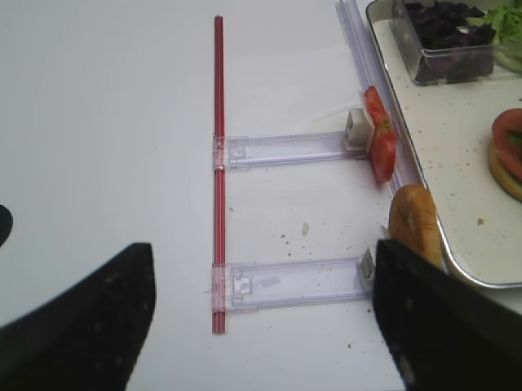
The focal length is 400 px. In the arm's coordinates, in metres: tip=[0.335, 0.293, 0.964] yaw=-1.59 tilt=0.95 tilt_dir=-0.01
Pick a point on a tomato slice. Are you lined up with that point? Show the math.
Tomato slice: at (508, 122)
Where the gripper would land if lowered vertically: (264, 365)
Gap right in the picture ≈ 0.201 m
Gap up in the picture ≈ 0.171 m
Picture right, in the arm's axes = (cos(yaw), sin(yaw)) = (cos(-1.59), sin(-1.59)) = (-0.019, -1.000)
Picture up, in the arm's axes = (-sin(yaw), cos(yaw)) = (1.000, -0.019)
Move = gap right * picture right + gap up * picture up = 0.201 * (-0.019, -1.000) + 0.171 * (1.000, -0.019) = (0.167, -0.204) m
Goal = tip + move = (0.335, 0.293) + (0.167, -0.204) = (0.502, 0.089) m
Distance to move = sqrt(0.167^2 + (-0.204)^2) = 0.264 m
Lined up (within 0.02 m)? 0.264 >= 0.02, so no
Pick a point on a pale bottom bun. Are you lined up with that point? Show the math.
Pale bottom bun: at (508, 182)
Where the gripper would land if lowered vertically: (264, 365)
Gap right in the picture ≈ 0.197 m
Gap up in the picture ≈ 0.127 m
Picture right, in the arm's axes = (cos(yaw), sin(yaw)) = (cos(-1.59), sin(-1.59)) = (-0.019, -1.000)
Picture up, in the arm's axes = (-sin(yaw), cos(yaw)) = (1.000, -0.019)
Move = gap right * picture right + gap up * picture up = 0.197 * (-0.019, -1.000) + 0.127 * (1.000, -0.019) = (0.123, -0.199) m
Goal = tip + move = (0.335, 0.293) + (0.123, -0.199) = (0.458, 0.094) m
Distance to move = sqrt(0.123^2 + (-0.199)^2) = 0.234 m
Lined up (within 0.02 m)? 0.234 >= 0.02, so no
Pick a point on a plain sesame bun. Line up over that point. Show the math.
Plain sesame bun: at (412, 224)
Where the gripper would land if lowered vertically: (264, 365)
Gap right in the picture ≈ 0.094 m
Gap up in the picture ≈ 0.069 m
Picture right, in the arm's axes = (cos(yaw), sin(yaw)) = (cos(-1.59), sin(-1.59)) = (-0.019, -1.000)
Picture up, in the arm's axes = (-sin(yaw), cos(yaw)) = (1.000, -0.019)
Move = gap right * picture right + gap up * picture up = 0.094 * (-0.019, -1.000) + 0.069 * (1.000, -0.019) = (0.067, -0.095) m
Goal = tip + move = (0.335, 0.293) + (0.067, -0.095) = (0.402, 0.198) m
Distance to move = sqrt(0.067^2 + (-0.095)^2) = 0.116 m
Lined up before the move (within 0.02 m)? 0.116 >= 0.02, so no
